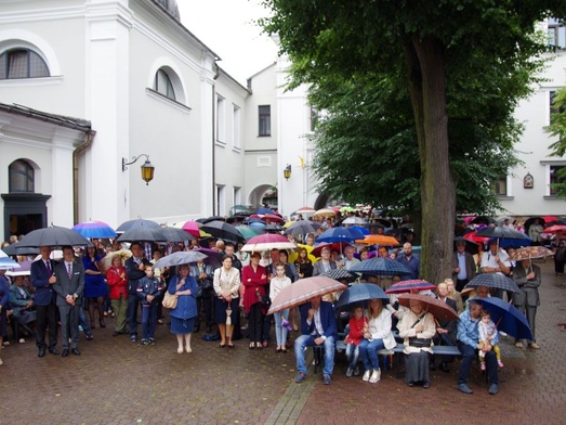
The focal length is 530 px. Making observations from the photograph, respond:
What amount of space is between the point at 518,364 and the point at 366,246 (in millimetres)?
6463

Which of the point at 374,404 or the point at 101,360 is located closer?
the point at 374,404

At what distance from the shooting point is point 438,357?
871 centimetres

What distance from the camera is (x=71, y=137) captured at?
1675cm

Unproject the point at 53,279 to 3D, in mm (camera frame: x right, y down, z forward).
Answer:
(-3995, 1159, 9170)

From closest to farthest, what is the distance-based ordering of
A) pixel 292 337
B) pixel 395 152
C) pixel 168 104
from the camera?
1. pixel 292 337
2. pixel 395 152
3. pixel 168 104

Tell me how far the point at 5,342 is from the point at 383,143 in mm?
12460

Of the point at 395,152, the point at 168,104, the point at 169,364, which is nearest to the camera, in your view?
the point at 169,364

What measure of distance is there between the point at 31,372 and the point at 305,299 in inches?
179

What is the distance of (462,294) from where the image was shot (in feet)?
28.5

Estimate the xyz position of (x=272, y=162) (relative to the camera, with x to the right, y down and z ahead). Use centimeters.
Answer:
(-70, -322, 3399)

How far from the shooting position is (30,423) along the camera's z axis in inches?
251

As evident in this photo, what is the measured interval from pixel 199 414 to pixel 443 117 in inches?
263

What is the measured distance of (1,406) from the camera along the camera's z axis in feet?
22.6

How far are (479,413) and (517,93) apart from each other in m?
13.9

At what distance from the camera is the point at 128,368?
335 inches

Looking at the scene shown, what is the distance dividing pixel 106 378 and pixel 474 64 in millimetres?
8793

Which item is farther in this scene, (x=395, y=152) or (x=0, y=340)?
(x=395, y=152)

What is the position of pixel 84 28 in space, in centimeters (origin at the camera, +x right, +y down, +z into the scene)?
(-683, -632, 1818)

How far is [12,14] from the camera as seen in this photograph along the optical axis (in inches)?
736

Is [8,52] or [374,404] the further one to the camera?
[8,52]

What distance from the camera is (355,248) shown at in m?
13.3

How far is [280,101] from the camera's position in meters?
31.6
